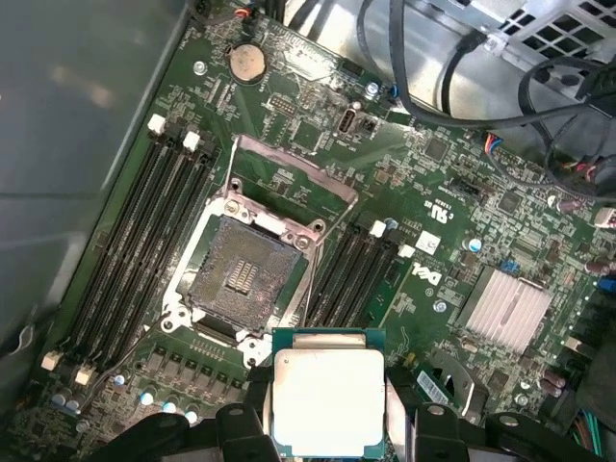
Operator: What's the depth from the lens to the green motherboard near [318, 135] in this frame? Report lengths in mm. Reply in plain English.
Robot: The green motherboard near [318, 135] appears at a camera distance of 229 mm.
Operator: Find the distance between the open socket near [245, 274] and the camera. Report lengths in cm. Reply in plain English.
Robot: Measured from the camera, the open socket near [245, 274] is 23.3 cm away.
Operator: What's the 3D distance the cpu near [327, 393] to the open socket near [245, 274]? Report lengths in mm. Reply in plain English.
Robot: Measured point to point, the cpu near [327, 393] and the open socket near [245, 274] are 108 mm apart.
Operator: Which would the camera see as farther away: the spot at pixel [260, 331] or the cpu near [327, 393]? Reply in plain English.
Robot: Between the spot at pixel [260, 331] and the cpu near [327, 393], the object deeper in the scene is the spot at pixel [260, 331].
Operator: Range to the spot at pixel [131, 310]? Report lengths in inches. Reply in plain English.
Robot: From the viewpoint of this photo, the spot at pixel [131, 310] is 9.1 in away.
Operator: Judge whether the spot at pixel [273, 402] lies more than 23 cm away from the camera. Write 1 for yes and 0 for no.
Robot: 0
